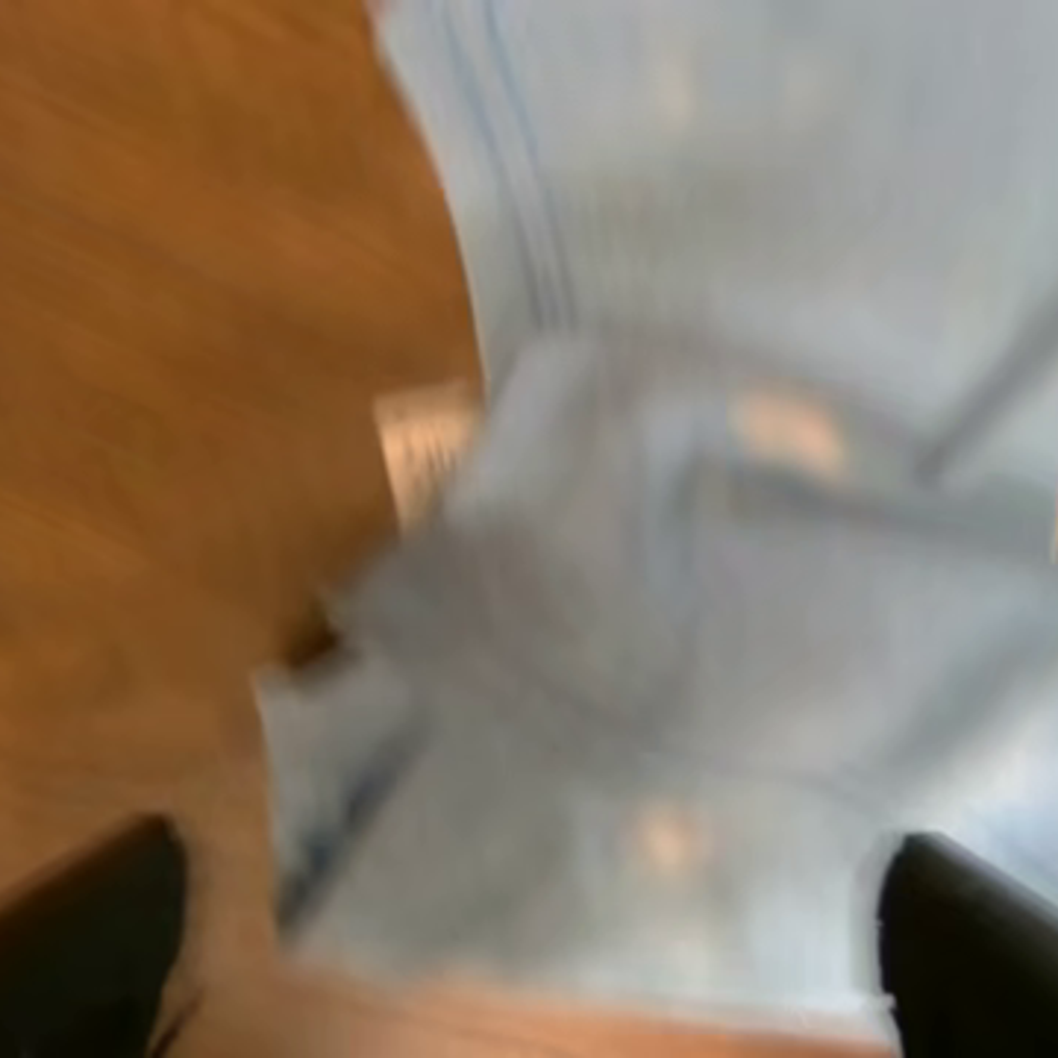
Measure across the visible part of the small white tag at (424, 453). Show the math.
True size ≈ 1.9 cm
Endpoints: (385, 462), (468, 444)
Size in pixels = sqrt((468 - 385)^2 + (462 - 444)^2) = 85 px
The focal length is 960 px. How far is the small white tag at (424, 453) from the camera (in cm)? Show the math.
Depth = focal length * true size / size in pixels = 960 * 1.9 / 85 = 21.5 cm
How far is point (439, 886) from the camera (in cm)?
21.6
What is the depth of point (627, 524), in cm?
20.3
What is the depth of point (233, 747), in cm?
21.9
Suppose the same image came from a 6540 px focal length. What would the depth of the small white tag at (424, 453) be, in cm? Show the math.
Depth = focal length * true size / size in pixels = 6540 * 1.9 / 85 = 146.2 cm
